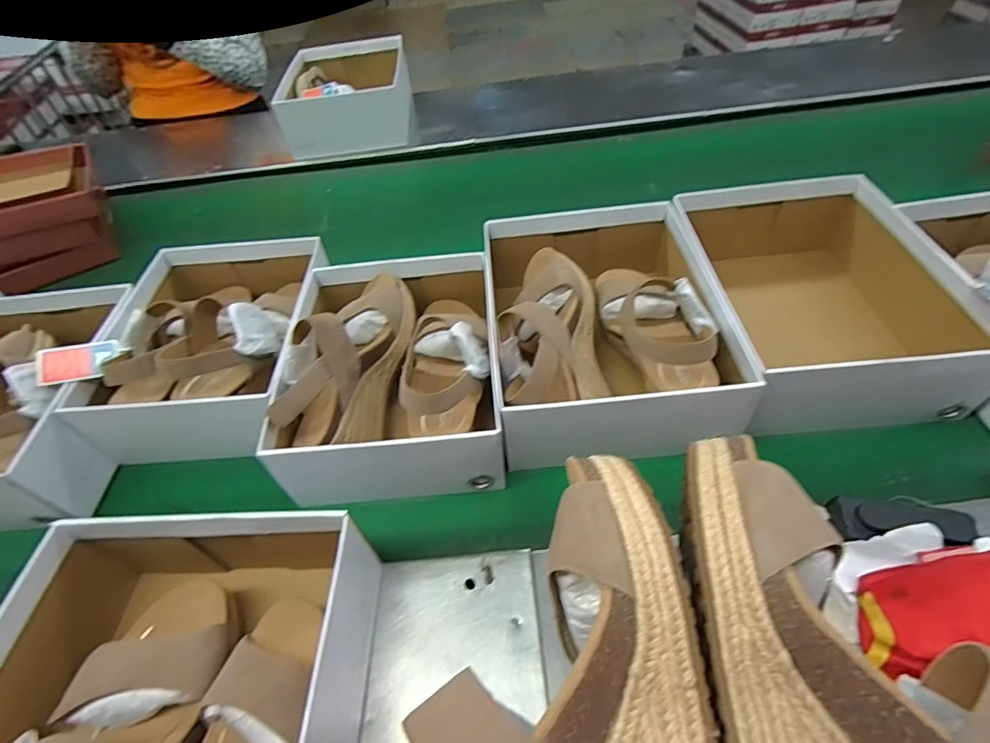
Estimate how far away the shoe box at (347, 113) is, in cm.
104.5
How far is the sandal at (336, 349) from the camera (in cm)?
52.9
